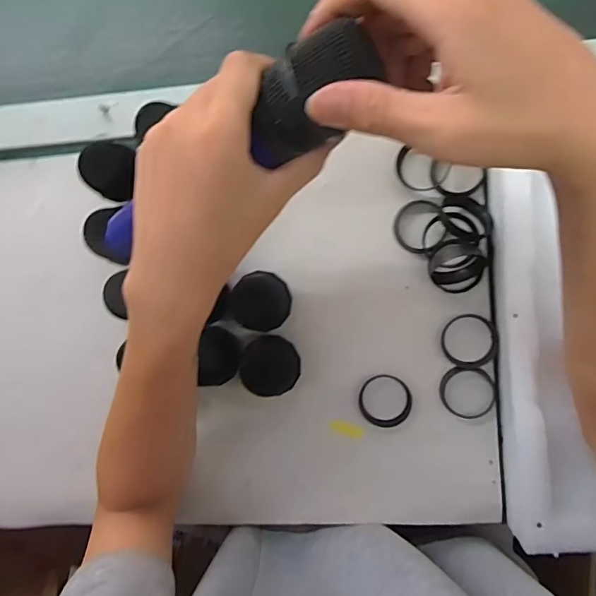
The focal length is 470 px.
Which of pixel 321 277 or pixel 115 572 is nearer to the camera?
pixel 115 572

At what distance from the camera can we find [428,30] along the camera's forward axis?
0.613ft

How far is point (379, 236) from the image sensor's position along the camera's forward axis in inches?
15.60

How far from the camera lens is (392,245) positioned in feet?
1.30

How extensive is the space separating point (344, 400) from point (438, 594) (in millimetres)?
154

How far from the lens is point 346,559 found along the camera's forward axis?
39.0cm

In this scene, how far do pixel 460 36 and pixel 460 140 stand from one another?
3.9 cm

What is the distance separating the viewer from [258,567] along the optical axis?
40.0cm

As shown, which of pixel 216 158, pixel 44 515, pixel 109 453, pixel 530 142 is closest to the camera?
pixel 530 142

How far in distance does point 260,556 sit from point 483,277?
1.008ft

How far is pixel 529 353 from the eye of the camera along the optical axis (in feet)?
1.14

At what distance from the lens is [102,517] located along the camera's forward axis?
0.36 metres

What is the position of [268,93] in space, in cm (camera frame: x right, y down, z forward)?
(-1.4, -9.8, 22.5)

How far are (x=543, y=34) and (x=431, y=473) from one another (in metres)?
0.33

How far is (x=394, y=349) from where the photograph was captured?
0.40 m

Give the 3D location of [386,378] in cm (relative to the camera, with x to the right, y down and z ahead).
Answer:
(7.6, 6.9, 40.2)

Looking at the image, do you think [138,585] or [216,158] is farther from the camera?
[138,585]

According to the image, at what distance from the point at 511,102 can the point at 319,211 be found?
223 millimetres

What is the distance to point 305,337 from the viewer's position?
406 millimetres

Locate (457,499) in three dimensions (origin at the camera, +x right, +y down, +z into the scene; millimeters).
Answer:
(134, 170, 396)

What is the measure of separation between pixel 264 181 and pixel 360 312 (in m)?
0.19

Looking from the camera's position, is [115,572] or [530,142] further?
[115,572]

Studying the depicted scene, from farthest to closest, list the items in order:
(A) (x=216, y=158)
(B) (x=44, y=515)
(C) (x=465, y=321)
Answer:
(B) (x=44, y=515), (C) (x=465, y=321), (A) (x=216, y=158)
